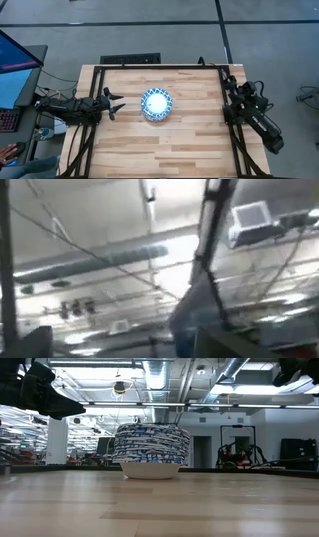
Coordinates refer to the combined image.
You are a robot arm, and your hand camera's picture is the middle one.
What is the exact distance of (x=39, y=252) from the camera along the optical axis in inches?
110.96

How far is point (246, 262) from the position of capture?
3509 millimetres

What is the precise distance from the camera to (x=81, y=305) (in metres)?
3.757

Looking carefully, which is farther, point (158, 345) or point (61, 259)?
point (158, 345)

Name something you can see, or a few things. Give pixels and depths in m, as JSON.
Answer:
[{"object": "ceiling", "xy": [101, 192], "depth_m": 2.349}]

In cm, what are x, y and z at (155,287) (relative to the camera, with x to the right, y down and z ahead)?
(-6.0, 20.5, 376.1)

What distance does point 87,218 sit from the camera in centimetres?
257.8

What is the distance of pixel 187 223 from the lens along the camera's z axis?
2956mm

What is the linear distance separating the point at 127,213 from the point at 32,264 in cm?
101.4

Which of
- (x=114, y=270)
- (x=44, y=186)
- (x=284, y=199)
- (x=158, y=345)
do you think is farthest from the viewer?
(x=158, y=345)

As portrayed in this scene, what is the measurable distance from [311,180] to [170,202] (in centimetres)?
99.7

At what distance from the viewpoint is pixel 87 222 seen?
261.9 centimetres

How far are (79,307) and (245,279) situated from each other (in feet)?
5.897

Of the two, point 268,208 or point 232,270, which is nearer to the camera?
point 268,208

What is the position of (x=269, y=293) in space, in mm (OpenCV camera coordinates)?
(1201, 277, 4168)

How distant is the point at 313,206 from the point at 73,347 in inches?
102.74

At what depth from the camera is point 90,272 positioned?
3.232 m

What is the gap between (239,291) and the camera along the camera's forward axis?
13.190 feet
